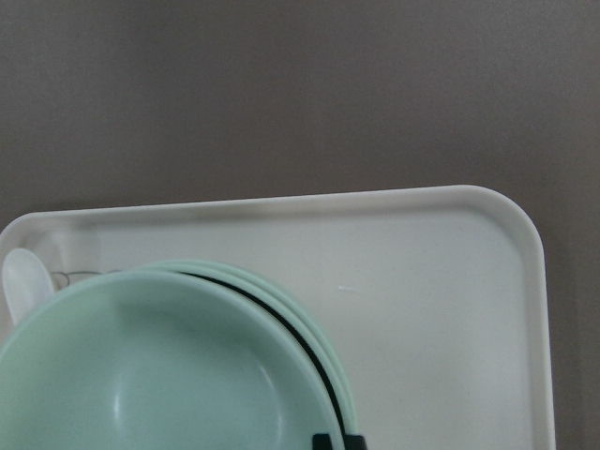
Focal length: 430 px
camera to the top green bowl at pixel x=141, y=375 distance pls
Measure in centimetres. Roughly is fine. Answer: about 19 cm
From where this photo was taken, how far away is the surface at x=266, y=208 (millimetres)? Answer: about 233 mm
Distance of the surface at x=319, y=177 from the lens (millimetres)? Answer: about 232 mm
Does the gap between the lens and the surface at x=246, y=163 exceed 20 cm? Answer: yep
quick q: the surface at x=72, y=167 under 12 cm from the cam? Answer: nope
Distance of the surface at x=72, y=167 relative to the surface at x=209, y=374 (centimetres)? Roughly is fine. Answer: about 16 cm
